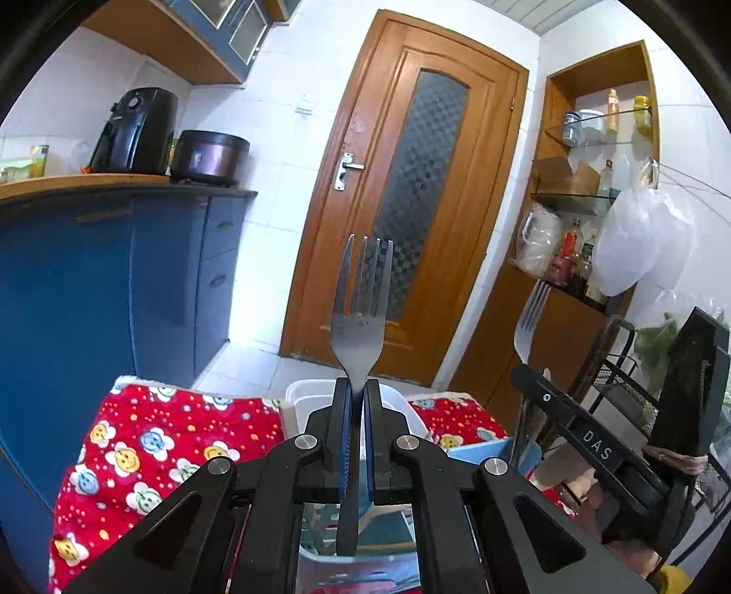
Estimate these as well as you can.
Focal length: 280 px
[request] How much further away from here is point x=198, y=213 than point x=515, y=520, in cm? Just the number.
[reply] 69
[request] Tell me the distance between the camera and point x=376, y=429. (in cm) Just the number.
[reply] 8
[request] Along the optical axis, what's the offset from point x=259, y=228 to point x=432, y=342, in cm? Just the number.
[reply] 24
[request] What's the depth to point x=190, y=448, in cm? Just the number.
[reply] 23
